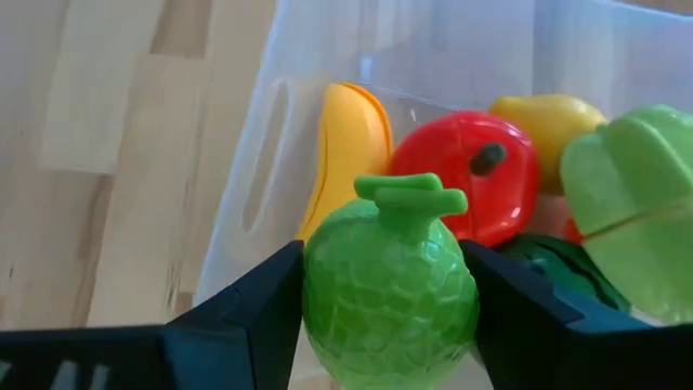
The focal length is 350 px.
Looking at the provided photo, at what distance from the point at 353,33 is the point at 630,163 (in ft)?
0.464

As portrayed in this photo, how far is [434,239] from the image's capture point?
0.081 m

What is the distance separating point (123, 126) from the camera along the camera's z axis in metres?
0.188

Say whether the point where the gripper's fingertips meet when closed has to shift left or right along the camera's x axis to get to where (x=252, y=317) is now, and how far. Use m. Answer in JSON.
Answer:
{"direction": "left", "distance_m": 0.028}

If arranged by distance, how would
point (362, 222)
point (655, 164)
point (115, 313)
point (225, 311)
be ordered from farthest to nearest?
point (115, 313), point (655, 164), point (362, 222), point (225, 311)

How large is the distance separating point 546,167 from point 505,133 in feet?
0.084

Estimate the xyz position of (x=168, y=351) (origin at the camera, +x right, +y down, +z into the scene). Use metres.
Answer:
(-0.021, 0.018, 0.039)

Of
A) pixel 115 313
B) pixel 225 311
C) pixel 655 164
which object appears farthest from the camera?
pixel 115 313

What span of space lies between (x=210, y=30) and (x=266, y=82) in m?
0.044

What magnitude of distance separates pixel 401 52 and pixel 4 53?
0.222 m

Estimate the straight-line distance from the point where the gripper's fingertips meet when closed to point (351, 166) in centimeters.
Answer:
5.6

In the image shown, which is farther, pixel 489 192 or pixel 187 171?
pixel 187 171

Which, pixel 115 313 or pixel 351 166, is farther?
pixel 115 313

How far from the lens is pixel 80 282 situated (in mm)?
182

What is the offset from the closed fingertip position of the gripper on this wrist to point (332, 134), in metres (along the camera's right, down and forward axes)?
(-0.018, -0.046, 0.049)

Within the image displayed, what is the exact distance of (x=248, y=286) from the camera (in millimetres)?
74

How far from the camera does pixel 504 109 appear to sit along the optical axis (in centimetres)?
15.7

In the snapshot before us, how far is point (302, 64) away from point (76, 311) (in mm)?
176

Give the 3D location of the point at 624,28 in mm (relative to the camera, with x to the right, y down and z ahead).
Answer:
(149, -92, 190)

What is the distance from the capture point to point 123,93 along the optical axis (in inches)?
7.48

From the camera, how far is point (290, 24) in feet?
0.628

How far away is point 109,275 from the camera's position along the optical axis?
0.182 metres

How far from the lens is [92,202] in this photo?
18.5 centimetres

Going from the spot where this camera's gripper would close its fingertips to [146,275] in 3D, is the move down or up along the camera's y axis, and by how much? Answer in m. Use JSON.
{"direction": "down", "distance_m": 0.023}

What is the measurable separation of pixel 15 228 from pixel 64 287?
4.3 centimetres

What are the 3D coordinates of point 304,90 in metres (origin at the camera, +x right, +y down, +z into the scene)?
(-0.024, -0.057, 0.188)

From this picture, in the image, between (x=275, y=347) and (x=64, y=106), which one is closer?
(x=275, y=347)
